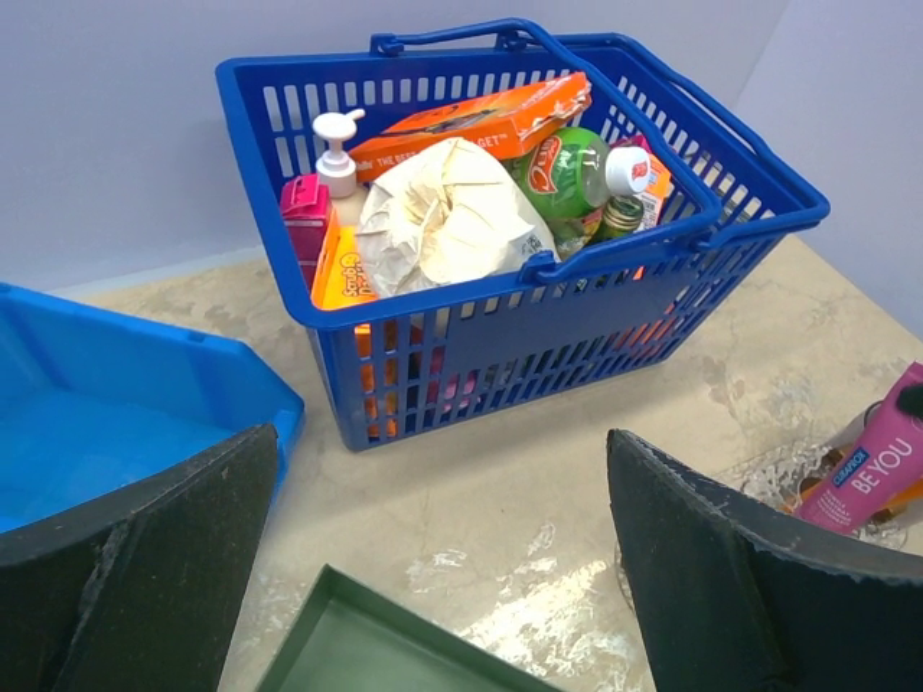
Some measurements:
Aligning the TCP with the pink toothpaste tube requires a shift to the right.
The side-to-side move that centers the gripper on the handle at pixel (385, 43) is 5.9 cm to the left.
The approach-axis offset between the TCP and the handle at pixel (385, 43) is 41.6 cm.
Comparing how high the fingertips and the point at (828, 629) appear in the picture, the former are higher.
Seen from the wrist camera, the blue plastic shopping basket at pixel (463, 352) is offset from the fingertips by 0.5 cm to the right.
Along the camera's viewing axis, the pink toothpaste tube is 30.7 cm out.
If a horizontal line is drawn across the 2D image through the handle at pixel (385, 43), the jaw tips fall below it.
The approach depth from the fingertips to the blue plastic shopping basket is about 17.1 cm.
